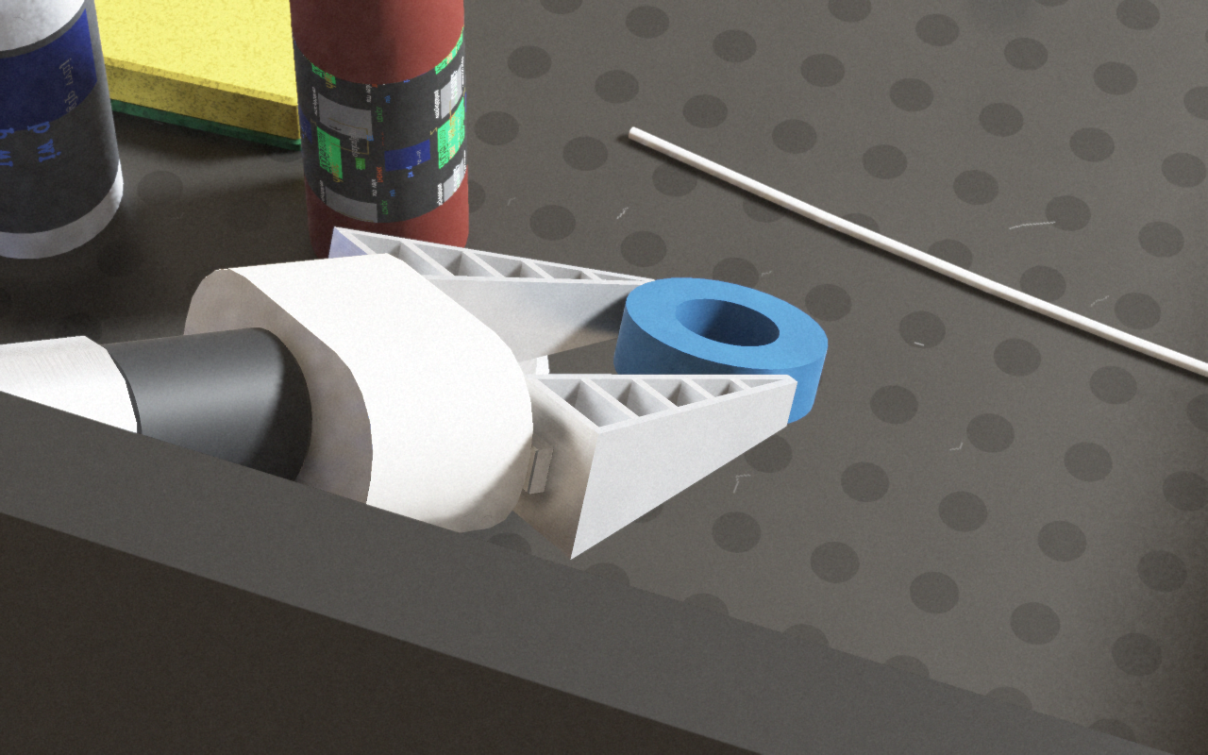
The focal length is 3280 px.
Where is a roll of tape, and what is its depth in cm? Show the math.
Pixel: (719, 335)
Endpoints: (623, 313), (821, 371)
Size in pixels = sqrt((821 - 623)^2 + (371 - 313)^2) = 206 px
Real size: about 6.1 cm
Distance from the camera = focal length * real size / size in pixels = 3280 * 6.1 / 206 = 97.1 cm
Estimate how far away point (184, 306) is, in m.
1.21
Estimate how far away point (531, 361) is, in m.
1.15
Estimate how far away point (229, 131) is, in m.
1.25
